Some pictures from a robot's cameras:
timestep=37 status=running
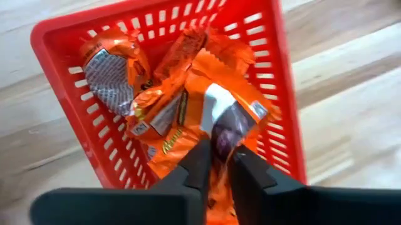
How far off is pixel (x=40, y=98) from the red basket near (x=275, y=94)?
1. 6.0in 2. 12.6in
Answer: 1
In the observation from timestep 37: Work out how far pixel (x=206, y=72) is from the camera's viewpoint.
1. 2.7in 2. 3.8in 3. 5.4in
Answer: 2
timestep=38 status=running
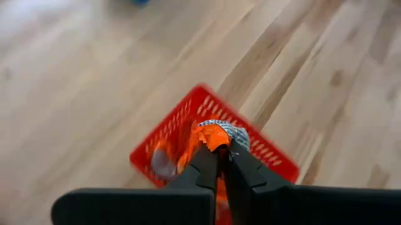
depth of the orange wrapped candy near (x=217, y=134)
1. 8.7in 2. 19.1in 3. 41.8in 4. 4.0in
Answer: 4
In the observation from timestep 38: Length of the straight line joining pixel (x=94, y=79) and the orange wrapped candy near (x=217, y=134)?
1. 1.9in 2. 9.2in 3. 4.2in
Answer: 2
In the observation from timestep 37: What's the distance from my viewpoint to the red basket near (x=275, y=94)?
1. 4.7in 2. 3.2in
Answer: 1
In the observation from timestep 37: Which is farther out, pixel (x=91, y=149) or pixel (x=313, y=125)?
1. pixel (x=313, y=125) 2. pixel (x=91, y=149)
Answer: 1
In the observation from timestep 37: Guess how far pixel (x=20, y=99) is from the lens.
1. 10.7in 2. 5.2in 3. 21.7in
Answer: 2
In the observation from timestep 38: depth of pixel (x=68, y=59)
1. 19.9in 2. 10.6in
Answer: 2
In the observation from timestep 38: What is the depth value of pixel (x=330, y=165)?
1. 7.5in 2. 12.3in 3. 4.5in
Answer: 2
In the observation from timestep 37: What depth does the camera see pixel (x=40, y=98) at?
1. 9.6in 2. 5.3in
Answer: 2
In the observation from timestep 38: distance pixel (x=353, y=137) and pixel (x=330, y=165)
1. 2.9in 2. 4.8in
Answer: 1
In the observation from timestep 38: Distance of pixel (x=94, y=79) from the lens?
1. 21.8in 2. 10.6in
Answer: 2
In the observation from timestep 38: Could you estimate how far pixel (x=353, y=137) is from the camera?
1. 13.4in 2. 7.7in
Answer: 1
